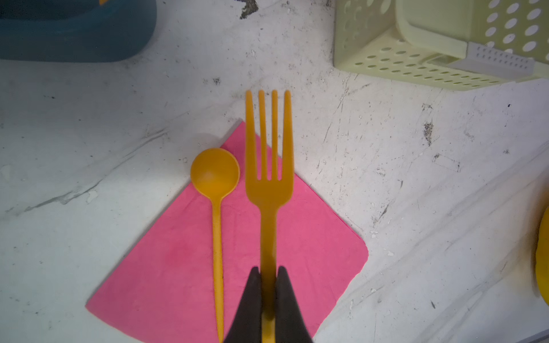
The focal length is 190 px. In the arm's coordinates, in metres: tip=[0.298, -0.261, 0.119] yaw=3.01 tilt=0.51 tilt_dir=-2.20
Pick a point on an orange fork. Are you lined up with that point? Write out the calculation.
Orange fork: at (269, 190)
Spot straight below the gripper: (242, 223)
Offset right in the picture ≈ -0.001 m
Offset up in the picture ≈ 0.041 m
Picture right, in the arm's axes = (cos(yaw), sin(yaw)) = (cos(3.01), sin(3.01)) = (-0.991, 0.131)
Picture up, in the arm's axes = (-sin(yaw), cos(yaw)) = (-0.131, -0.991)
Move = offset right × picture right + offset up × picture up = -0.001 × (-0.991, 0.131) + 0.041 × (-0.131, -0.991) = (-0.004, -0.041) m
New position = tip + move = (0.298, -0.261) + (-0.004, -0.041) = (0.294, -0.302) m
Distance to move = √((-0.004)² + (-0.041)²) = 0.041 m
Lined up (within 0.02 m)? 0.041 ≥ 0.02, so no
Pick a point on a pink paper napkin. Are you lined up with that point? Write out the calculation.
Pink paper napkin: at (178, 267)
Spot straight below the gripper: (242, 223)
Offset right in the picture ≈ -0.058 m
Offset up in the picture ≈ -0.035 m
Picture right, in the arm's axes = (cos(yaw), sin(yaw)) = (cos(3.01), sin(3.01)) = (-0.991, 0.131)
Picture up, in the arm's axes = (-sin(yaw), cos(yaw)) = (-0.131, -0.991)
Move = offset right × picture right + offset up × picture up = -0.058 × (-0.991, 0.131) + (-0.035) × (-0.131, -0.991) = (0.062, 0.027) m
New position = tip + move = (0.298, -0.261) + (0.062, 0.027) = (0.360, -0.234) m
Distance to move = √(0.062² + 0.027²) = 0.068 m
Lined up (within 0.02 m)? 0.068 ≥ 0.02, so no
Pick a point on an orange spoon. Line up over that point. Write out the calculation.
Orange spoon: at (215, 172)
Spot straight below the gripper: (242, 223)
Offset right in the picture ≈ -0.025 m
Offset up in the picture ≈ 0.046 m
Picture right, in the arm's axes = (cos(yaw), sin(yaw)) = (cos(3.01), sin(3.01)) = (-0.991, 0.131)
Picture up, in the arm's axes = (-sin(yaw), cos(yaw)) = (-0.131, -0.991)
Move = offset right × picture right + offset up × picture up = -0.025 × (-0.991, 0.131) + 0.046 × (-0.131, -0.991) = (0.019, -0.049) m
New position = tip + move = (0.298, -0.261) + (0.019, -0.049) = (0.317, -0.310) m
Distance to move = √(0.019² + (-0.049)²) = 0.053 m
Already lined up (within 0.02 m)? 0.053 ≥ 0.02, so no
